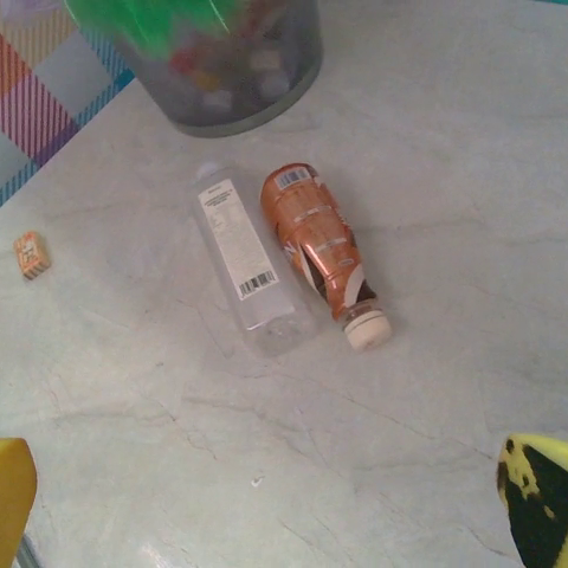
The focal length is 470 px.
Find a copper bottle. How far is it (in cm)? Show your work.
Pixel: (316, 243)
Edge pixels: (277, 169), (374, 341)
Size in the image = √((374 − 277)² + (341 − 169)²) = 197 px
Real size ≈ 16.3 cm
Depth = focal length × real size / size in the image = 470 × 16.3 / 197 = 38.9 cm
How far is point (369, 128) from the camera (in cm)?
46.9
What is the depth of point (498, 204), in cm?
38.2
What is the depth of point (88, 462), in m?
0.394
